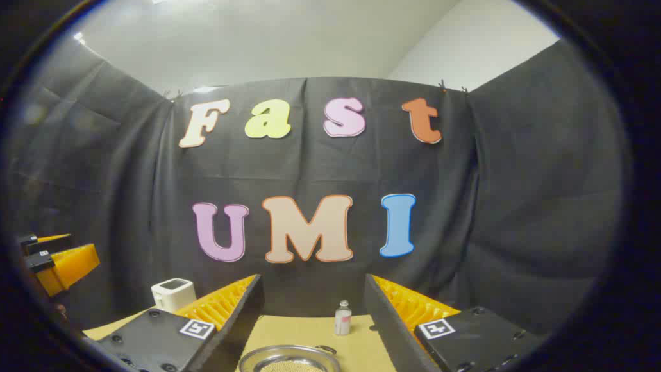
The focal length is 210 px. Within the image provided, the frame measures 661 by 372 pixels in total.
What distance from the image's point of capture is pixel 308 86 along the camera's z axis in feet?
3.18

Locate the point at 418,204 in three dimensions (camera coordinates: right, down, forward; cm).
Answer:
(40.3, 9.2, 86.9)

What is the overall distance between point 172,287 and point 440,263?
4.025ft

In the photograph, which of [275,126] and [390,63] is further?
[390,63]

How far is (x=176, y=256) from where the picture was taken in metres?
0.69

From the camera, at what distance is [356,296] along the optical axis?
0.78m

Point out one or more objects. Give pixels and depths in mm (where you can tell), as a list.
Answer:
- shallow metal pot (288, 369)
- wooden table (355, 357)
- white appliance (174, 294): 513 mm
- small bottle (343, 317): 604 mm

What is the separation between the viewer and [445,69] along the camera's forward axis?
1.22 m

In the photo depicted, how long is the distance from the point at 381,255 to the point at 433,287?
37.4 centimetres

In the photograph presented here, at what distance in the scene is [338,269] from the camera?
79.7 centimetres

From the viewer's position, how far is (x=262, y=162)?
858mm

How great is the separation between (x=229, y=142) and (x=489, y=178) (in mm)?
1302

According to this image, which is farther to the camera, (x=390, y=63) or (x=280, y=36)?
(x=390, y=63)

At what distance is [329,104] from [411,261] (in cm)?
92.9

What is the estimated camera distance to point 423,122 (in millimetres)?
965

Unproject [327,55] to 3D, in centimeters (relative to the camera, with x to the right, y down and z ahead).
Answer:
(0.1, -156.0, 175.6)

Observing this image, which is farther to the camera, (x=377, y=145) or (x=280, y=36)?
(x=280, y=36)

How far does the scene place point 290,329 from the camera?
633mm
